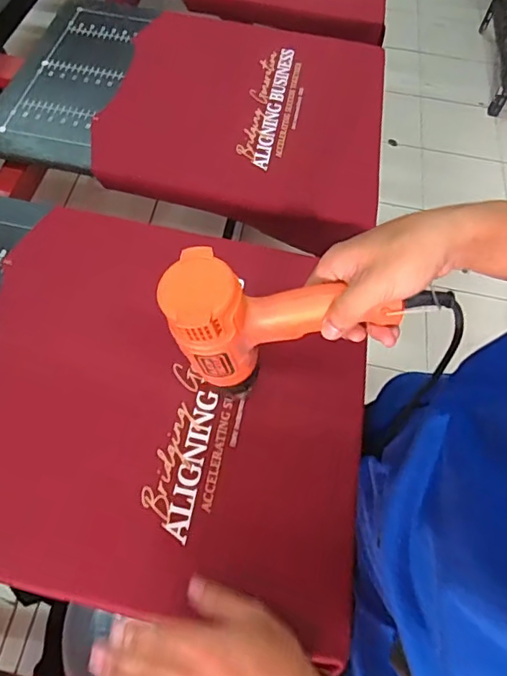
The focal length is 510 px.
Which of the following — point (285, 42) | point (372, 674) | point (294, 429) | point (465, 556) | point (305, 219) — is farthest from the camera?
point (285, 42)

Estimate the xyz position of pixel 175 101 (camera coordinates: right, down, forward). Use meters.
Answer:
(-0.128, -0.388, 0.767)

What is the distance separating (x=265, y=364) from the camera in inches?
22.94

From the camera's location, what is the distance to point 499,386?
37.0 centimetres

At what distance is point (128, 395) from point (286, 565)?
8.90 inches

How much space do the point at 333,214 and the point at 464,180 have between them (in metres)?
1.529

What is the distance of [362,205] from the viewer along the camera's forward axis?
71.3 cm

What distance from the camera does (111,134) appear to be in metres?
0.727

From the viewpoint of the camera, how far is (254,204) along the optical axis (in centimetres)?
71.0

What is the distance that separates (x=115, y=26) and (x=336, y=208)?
0.554m

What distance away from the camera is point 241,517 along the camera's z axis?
54.7 centimetres

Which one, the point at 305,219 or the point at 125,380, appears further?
the point at 305,219

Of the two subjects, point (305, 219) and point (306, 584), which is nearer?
point (306, 584)

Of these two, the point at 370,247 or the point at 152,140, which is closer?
the point at 370,247

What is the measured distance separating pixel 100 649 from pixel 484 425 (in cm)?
34.8

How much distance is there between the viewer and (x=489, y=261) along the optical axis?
0.390 meters

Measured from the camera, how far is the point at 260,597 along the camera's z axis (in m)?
0.522

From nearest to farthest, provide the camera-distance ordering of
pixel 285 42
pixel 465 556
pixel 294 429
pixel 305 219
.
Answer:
pixel 465 556
pixel 294 429
pixel 305 219
pixel 285 42

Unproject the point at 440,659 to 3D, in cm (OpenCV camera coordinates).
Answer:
(11.0, 18.3, 35.9)

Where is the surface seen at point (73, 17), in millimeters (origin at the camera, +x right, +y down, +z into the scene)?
(-335, -594, 829)

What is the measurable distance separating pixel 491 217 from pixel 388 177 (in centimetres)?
167.3

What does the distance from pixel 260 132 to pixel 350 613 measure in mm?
608

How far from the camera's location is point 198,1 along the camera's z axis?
0.925 metres
